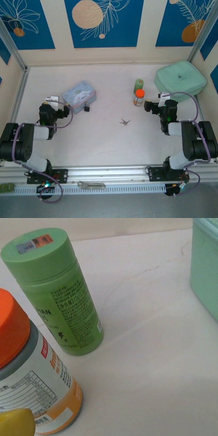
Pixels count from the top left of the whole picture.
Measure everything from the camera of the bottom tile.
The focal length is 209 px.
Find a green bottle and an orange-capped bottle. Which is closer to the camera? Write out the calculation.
Green bottle: pixel (57, 292), depth ≈ 15.6 cm
Orange-capped bottle: pixel (9, 362), depth ≈ 10.5 cm
Depths: 10.5 < 15.6
Closer: orange-capped bottle
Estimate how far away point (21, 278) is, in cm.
14.5
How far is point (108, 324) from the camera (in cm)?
24.2
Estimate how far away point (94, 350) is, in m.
0.22
